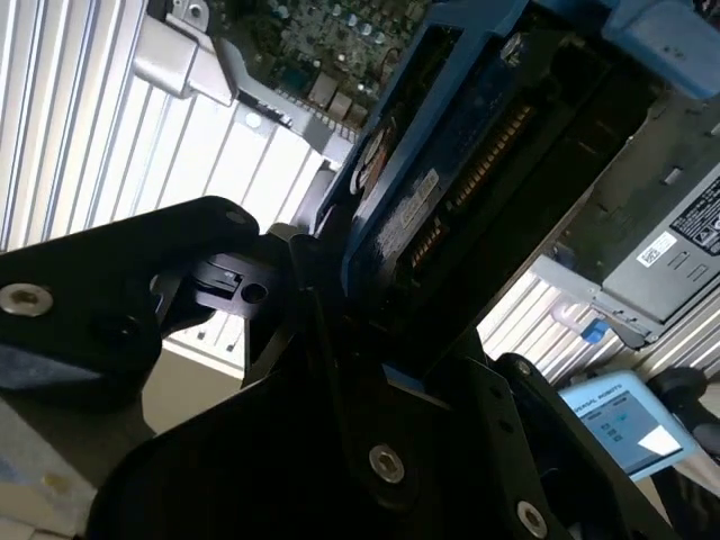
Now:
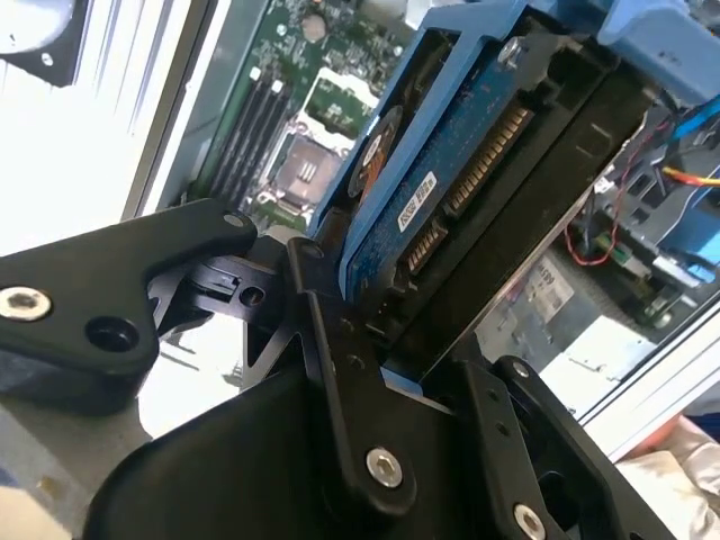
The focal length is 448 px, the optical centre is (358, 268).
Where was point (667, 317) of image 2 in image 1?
out of view
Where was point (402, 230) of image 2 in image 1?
moved
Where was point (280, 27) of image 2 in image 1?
out of view
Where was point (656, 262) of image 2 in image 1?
out of view
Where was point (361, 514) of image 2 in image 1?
on the gripper
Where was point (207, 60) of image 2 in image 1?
out of view
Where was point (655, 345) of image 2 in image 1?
out of view
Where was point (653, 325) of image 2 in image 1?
out of view
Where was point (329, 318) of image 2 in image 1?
on the gripper
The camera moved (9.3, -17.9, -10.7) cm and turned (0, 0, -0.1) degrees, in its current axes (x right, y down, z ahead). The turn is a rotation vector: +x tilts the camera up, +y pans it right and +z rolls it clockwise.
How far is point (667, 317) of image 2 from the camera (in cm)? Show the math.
Match in image 1: out of view, so can't triangulate
Estimated depth ≈ 36.9 cm
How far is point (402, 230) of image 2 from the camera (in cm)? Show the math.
Match in image 1: it moved, so can't triangulate
Estimated depth ≈ 10.7 cm
